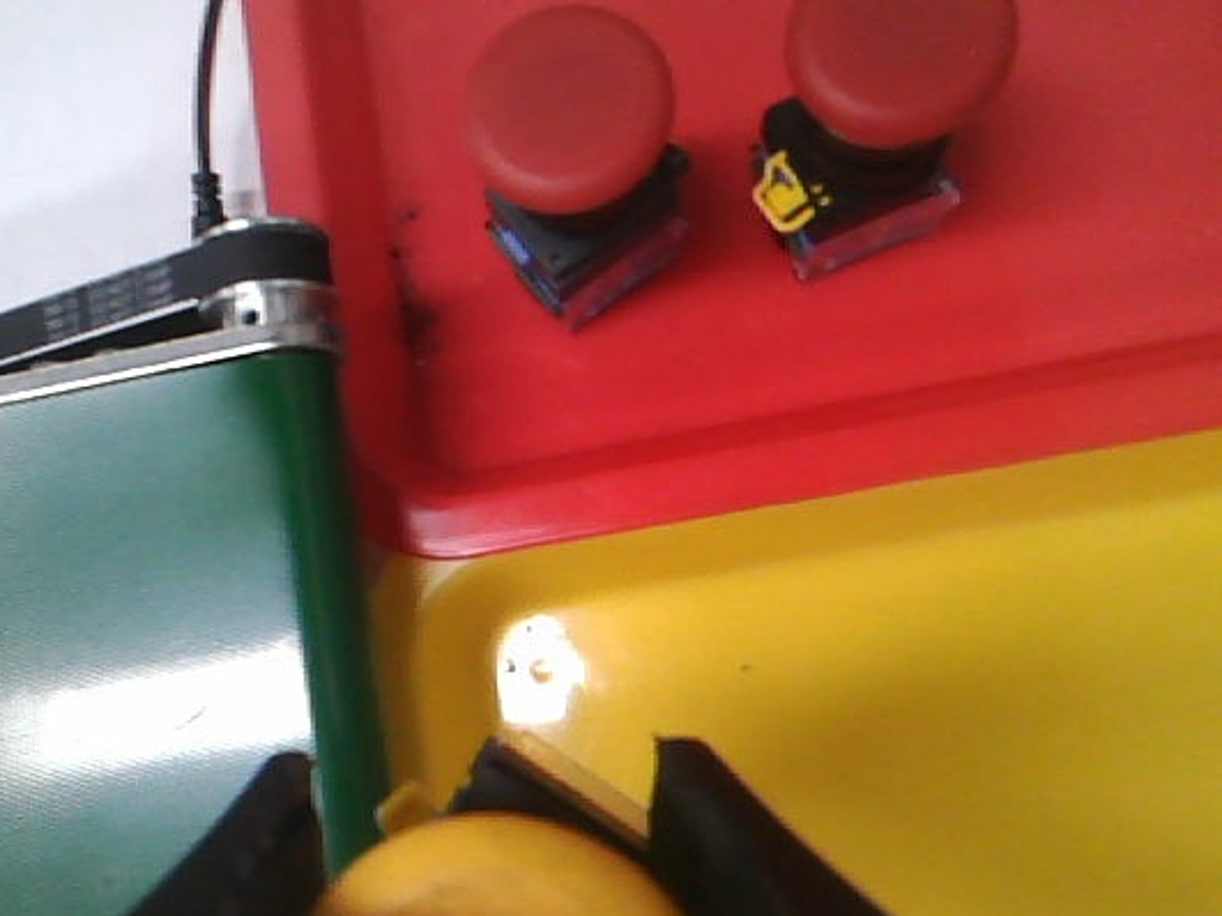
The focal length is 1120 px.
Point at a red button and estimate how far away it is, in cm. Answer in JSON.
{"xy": [569, 93], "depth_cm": 20.5}
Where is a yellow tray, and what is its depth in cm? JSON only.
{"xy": [958, 673], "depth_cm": 25.4}
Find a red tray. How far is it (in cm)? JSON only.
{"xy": [1050, 323], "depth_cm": 26.0}
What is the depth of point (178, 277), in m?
0.223
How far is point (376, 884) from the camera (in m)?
0.095
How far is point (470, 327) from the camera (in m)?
0.280
